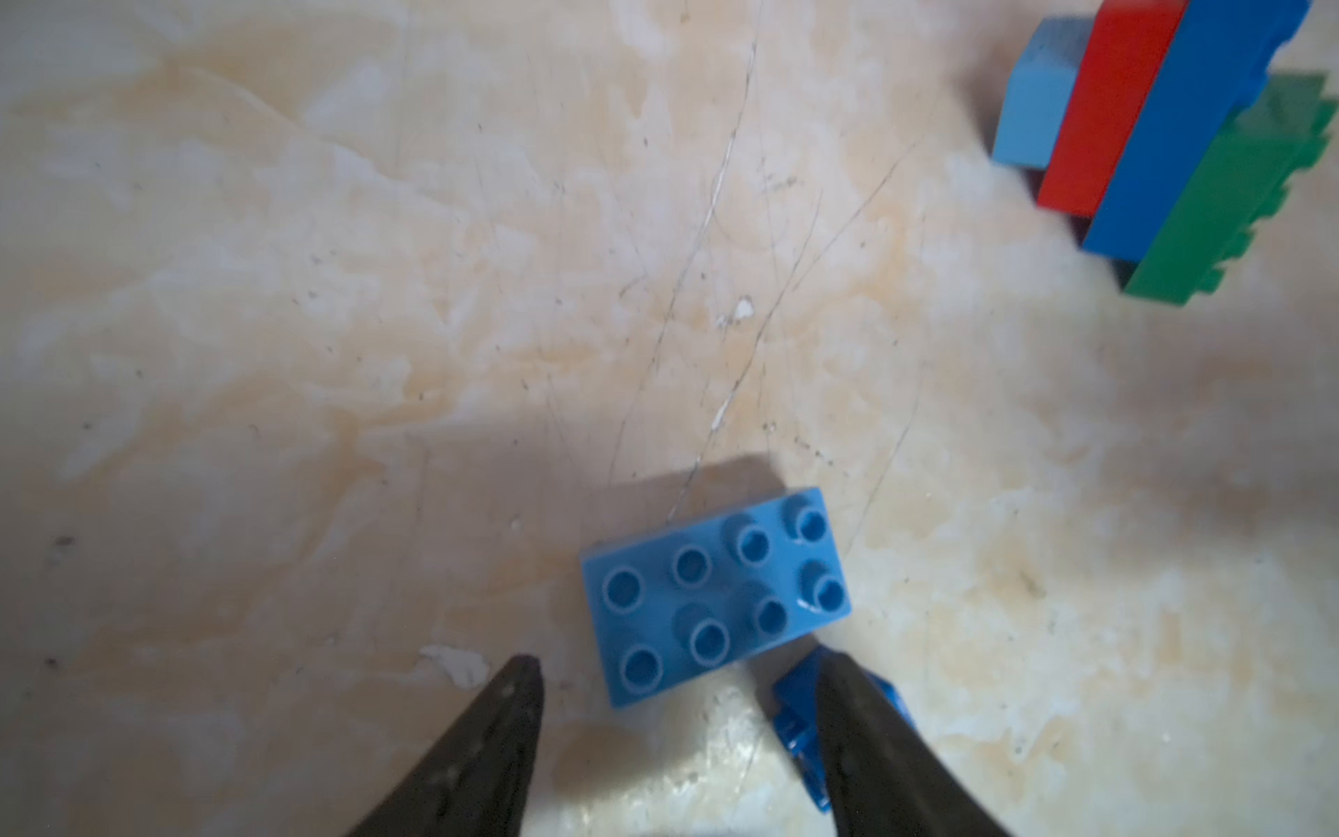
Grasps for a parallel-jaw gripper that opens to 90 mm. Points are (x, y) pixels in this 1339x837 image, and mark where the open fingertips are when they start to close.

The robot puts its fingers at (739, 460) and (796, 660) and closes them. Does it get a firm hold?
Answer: Yes

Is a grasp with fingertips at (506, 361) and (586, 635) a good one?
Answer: No

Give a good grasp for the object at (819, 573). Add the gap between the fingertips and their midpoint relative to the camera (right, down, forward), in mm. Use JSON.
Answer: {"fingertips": [[682, 472], [735, 689]], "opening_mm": 55, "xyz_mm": [8, 41, 125]}

